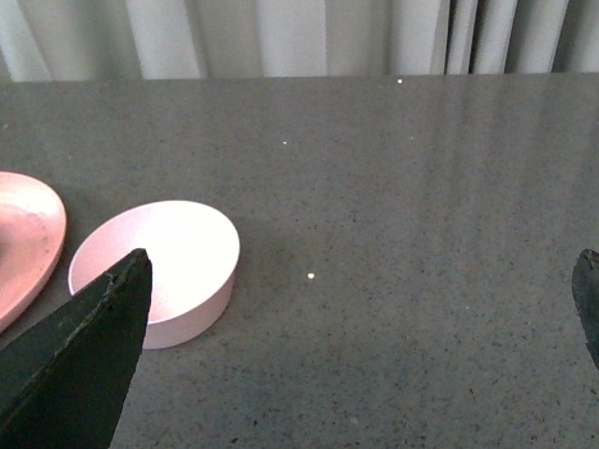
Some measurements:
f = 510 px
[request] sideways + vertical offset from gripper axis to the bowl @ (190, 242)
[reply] 12cm left; 21cm down.
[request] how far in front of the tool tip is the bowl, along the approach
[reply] 25cm.
